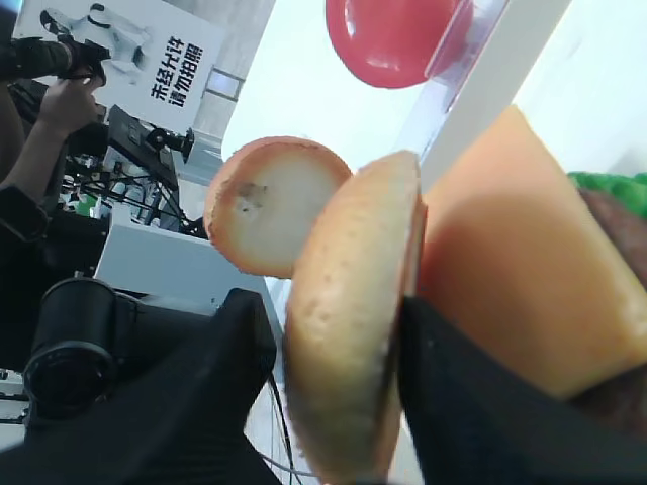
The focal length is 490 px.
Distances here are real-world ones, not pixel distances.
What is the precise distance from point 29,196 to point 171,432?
36.4 centimetres

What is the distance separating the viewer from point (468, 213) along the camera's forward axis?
16.9 centimetres

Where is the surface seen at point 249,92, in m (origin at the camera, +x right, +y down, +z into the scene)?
(-0.100, -0.173, 0.638)

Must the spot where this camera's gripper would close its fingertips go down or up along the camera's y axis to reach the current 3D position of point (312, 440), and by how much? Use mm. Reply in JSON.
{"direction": "down", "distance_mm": 22}

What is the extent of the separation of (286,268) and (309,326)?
0.688 feet

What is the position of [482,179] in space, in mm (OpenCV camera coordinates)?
(53, -16, 168)

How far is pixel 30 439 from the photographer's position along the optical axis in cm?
37.6

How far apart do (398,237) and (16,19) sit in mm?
3003

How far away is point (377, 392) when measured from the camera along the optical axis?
0.345ft

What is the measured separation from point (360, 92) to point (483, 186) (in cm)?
23.9

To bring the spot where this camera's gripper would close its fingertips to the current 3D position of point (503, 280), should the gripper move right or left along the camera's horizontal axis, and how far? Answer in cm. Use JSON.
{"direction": "right", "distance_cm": 5.4}

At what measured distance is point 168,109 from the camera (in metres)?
2.779

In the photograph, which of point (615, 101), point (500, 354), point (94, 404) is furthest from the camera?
point (94, 404)

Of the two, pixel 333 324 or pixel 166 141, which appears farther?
pixel 166 141

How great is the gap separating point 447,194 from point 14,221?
307 millimetres

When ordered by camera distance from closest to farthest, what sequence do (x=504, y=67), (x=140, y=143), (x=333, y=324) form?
(x=333, y=324) → (x=504, y=67) → (x=140, y=143)

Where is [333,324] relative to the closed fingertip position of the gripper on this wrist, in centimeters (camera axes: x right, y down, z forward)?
(0.2, -0.4, -1.8)

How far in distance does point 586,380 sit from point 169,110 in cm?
290.5

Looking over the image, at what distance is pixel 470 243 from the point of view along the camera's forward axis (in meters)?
0.165

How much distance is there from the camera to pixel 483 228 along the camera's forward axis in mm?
161

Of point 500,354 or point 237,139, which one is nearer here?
point 500,354

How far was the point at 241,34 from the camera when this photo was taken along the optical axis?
14.020 feet

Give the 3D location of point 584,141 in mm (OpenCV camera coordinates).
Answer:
(105, -35, 203)

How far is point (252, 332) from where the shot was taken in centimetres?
11.8

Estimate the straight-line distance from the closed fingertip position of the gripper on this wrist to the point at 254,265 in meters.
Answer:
0.192

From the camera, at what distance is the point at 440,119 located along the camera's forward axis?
270mm

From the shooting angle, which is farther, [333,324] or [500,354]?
[500,354]
